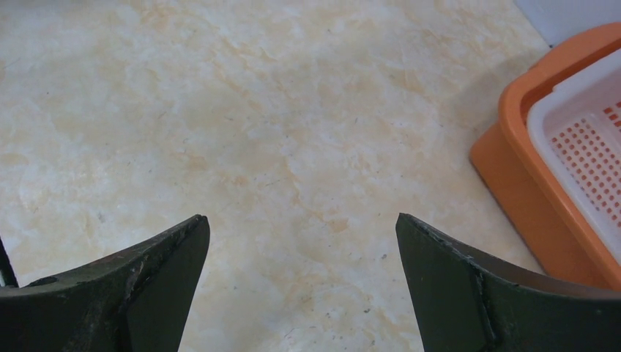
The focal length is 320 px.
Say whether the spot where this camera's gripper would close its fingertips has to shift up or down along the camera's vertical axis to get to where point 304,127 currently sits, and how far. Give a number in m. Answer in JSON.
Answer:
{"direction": "up", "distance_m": 0.078}

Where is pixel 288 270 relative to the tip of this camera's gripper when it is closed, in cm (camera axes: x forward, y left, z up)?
(16.2, 1.8, -7.0)

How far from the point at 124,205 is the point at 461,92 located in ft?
1.369

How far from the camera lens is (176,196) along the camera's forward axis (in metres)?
0.313

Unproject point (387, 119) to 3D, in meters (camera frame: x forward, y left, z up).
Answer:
(0.381, -0.093, 0.071)

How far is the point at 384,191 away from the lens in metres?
0.353

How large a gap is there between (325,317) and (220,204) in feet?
0.496

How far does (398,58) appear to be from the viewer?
1.350 feet

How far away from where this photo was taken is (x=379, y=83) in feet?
1.295

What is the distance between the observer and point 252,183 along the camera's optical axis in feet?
1.083

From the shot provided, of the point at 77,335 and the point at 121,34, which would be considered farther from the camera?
the point at 121,34

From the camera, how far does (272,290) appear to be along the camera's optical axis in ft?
0.994

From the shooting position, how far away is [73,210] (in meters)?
0.293

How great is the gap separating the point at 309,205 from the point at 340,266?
6.9 cm

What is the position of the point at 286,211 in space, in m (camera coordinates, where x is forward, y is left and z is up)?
(0.328, 0.025, -0.034)

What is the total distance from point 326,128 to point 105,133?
0.756ft

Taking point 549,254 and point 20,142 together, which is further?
point 549,254

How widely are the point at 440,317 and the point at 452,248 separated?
0.91 inches

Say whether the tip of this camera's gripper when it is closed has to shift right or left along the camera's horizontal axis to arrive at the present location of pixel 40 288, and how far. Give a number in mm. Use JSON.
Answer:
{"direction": "left", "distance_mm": 53}

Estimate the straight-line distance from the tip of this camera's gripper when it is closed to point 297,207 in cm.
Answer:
18.2

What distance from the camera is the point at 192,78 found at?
0.353m

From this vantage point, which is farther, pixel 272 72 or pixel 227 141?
pixel 272 72

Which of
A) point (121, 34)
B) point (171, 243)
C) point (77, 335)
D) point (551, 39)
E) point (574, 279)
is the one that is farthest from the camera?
point (551, 39)

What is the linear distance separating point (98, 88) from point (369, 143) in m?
0.300

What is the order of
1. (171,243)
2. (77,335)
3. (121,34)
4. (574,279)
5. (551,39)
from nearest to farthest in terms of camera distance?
(77,335) → (171,243) → (574,279) → (121,34) → (551,39)

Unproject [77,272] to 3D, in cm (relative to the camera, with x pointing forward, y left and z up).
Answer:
(8.2, 6.1, -2.5)

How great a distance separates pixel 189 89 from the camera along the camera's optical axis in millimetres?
349
